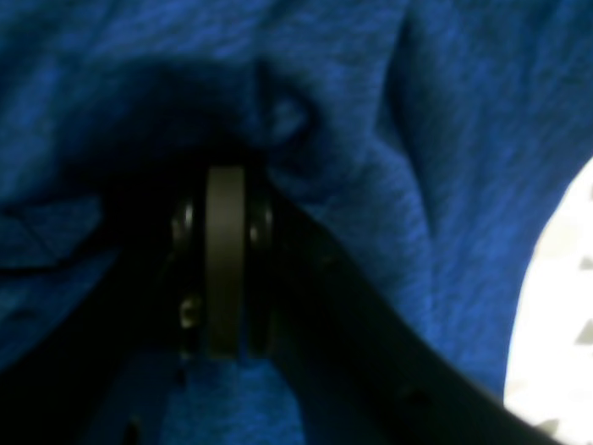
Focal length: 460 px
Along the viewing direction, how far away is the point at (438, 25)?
9.9 cm
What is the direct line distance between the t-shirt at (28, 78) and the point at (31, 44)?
0.7 cm
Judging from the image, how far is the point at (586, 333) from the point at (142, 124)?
13.2 cm
